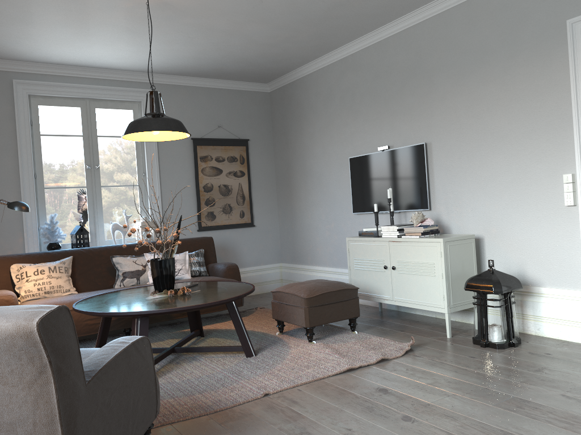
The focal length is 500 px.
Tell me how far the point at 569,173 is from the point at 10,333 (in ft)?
11.4

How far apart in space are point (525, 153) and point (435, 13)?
150 centimetres

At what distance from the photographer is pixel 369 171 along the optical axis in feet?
16.8

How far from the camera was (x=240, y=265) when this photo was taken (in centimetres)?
642

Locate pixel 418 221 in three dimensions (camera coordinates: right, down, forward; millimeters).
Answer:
(1053, 62, 4141)

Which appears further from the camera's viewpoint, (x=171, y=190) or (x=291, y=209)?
(x=291, y=209)

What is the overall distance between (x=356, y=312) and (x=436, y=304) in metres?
0.62

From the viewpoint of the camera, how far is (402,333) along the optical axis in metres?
4.02

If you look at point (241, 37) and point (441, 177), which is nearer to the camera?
point (441, 177)

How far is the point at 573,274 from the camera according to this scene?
3502 mm

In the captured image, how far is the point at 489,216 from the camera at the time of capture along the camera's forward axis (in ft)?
13.2

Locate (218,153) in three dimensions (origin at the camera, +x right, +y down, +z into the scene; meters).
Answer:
(-0.90, -0.75, 6.25)

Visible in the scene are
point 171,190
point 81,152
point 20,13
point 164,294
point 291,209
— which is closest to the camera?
point 164,294

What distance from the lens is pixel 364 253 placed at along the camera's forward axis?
4542 millimetres

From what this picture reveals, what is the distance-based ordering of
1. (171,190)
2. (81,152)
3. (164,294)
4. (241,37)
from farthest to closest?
1. (171,190)
2. (81,152)
3. (241,37)
4. (164,294)

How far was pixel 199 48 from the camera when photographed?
507 cm

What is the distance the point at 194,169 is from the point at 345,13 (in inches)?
104

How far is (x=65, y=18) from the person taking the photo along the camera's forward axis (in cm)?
410

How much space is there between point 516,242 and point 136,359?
298 cm

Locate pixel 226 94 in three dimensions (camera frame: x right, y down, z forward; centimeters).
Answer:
(-81, -153, 639)

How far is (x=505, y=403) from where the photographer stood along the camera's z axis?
8.31 ft

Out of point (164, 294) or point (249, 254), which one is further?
point (249, 254)

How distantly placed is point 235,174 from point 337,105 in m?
1.63
